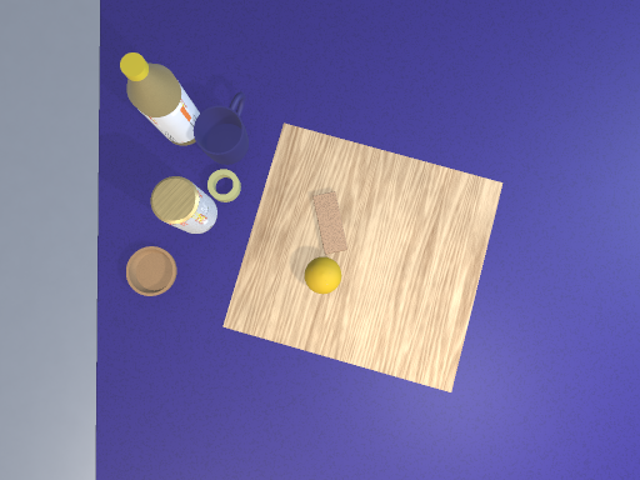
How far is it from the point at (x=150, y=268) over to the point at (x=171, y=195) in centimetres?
Roughly 17 centimetres.

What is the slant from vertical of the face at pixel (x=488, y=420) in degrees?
Roughly 90°.

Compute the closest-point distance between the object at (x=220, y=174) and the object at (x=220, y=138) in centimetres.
Roughly 1 centimetre.

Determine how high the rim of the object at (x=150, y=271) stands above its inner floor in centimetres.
Roughly 2 centimetres.

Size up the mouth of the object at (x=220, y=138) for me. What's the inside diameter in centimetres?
Roughly 7 centimetres.

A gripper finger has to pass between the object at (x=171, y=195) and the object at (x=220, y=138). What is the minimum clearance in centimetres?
Roughly 5 centimetres.

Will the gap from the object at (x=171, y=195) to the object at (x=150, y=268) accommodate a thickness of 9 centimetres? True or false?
False.

